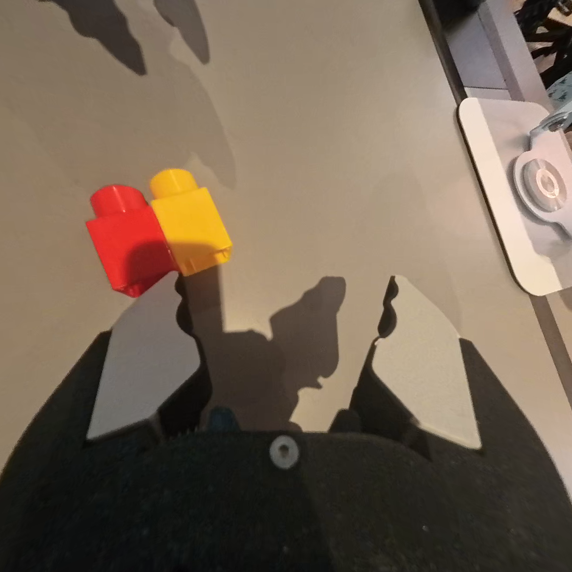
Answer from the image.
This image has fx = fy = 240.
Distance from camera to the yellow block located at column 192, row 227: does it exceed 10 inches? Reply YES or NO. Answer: NO
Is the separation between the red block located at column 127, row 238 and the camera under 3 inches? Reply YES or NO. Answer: NO
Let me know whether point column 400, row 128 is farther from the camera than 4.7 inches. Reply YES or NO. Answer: YES
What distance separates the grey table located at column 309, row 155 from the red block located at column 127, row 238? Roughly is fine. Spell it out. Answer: six inches
